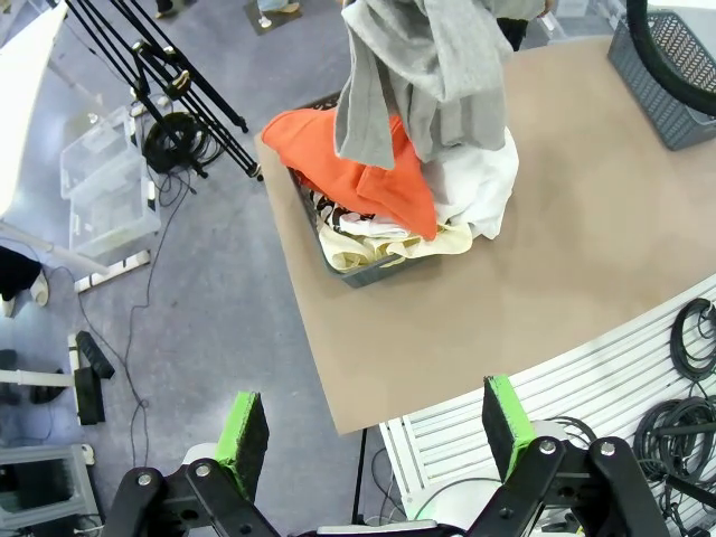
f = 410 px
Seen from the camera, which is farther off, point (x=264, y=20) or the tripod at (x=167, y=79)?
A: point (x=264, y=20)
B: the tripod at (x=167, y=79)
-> A
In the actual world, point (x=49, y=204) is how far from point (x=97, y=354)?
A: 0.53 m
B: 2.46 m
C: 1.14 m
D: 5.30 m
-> C
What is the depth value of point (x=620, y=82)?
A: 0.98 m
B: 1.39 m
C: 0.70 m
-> C
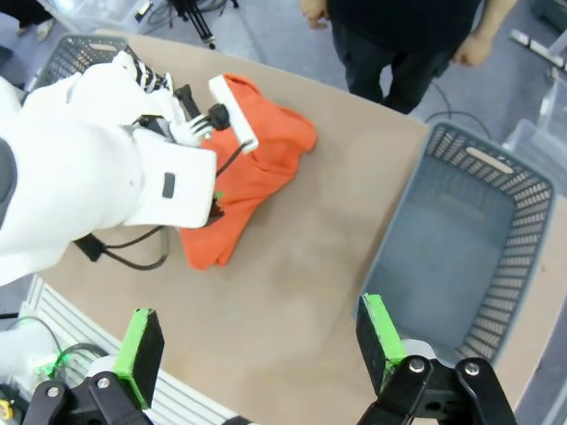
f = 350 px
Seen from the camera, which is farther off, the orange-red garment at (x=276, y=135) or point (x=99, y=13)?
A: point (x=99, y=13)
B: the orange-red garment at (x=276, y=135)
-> A
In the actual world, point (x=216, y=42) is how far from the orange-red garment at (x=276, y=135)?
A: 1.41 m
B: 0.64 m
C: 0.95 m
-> A
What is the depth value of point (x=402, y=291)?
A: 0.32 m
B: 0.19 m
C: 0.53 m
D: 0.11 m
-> C
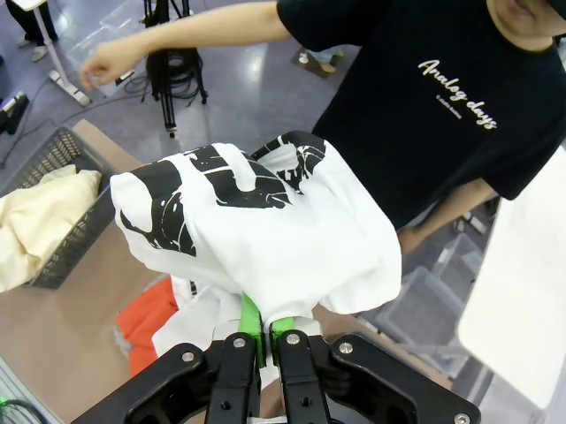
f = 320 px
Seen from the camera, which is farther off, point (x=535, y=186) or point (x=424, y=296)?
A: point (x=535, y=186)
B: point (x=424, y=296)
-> B
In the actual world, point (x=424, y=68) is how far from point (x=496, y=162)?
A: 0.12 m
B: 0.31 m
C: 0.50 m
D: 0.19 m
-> D
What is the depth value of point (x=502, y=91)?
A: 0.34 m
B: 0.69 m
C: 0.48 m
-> A
